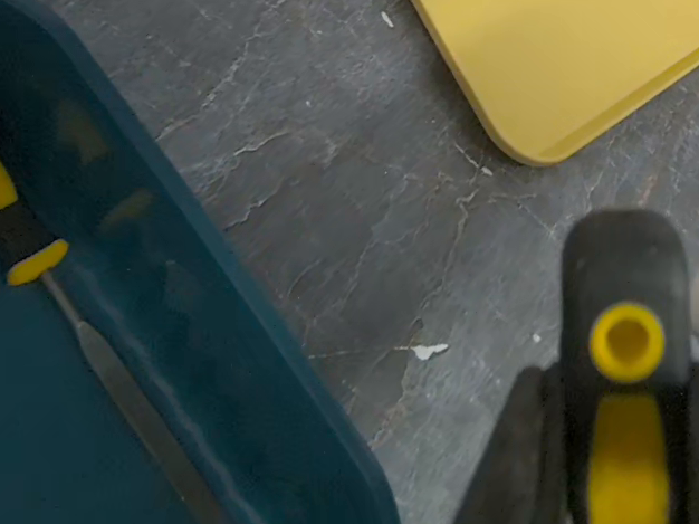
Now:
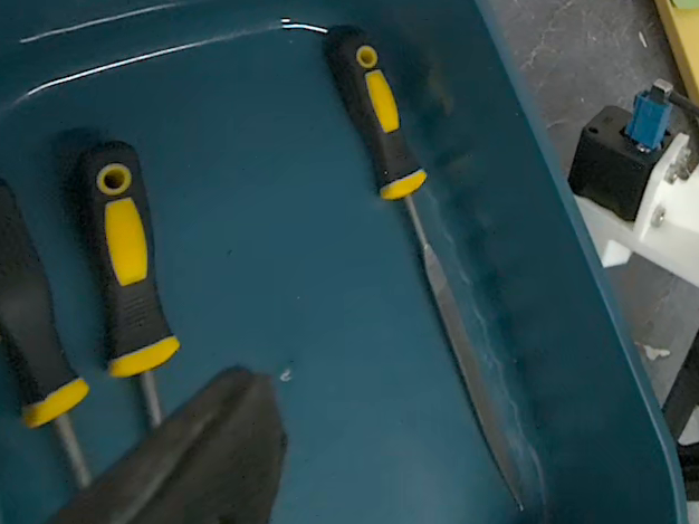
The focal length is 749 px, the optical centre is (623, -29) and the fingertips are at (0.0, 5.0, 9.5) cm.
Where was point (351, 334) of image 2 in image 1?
out of view
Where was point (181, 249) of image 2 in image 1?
out of view
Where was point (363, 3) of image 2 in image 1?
out of view
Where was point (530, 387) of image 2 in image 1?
[240, 442]
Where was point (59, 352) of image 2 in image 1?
out of view
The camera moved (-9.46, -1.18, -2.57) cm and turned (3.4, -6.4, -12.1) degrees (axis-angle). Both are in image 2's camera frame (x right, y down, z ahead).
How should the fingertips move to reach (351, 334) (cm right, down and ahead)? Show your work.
Same point in image 1: out of view, so can't triangulate
Estimated depth ≈ 25.8 cm
Right of the camera ≈ -9.4 cm
Down from the camera ≈ 11.7 cm
Offset = (right, down, depth) − fingertips = (-9.4, 11.7, 25.8) − (0.0, 5.0, 9.5) = (-9.4, 6.7, 16.3) cm
Between the fingers? no
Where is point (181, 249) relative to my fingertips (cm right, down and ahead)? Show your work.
Same point in image 1: out of view, so can't triangulate
Estimated depth ≈ 23.5 cm
Right of the camera ≈ -13.9 cm
Down from the camera ≈ 8.1 cm
Offset = (right, down, depth) − fingertips = (-13.9, 8.1, 23.5) − (0.0, 5.0, 9.5) = (-13.9, 3.1, 14.0) cm
Between the fingers? no
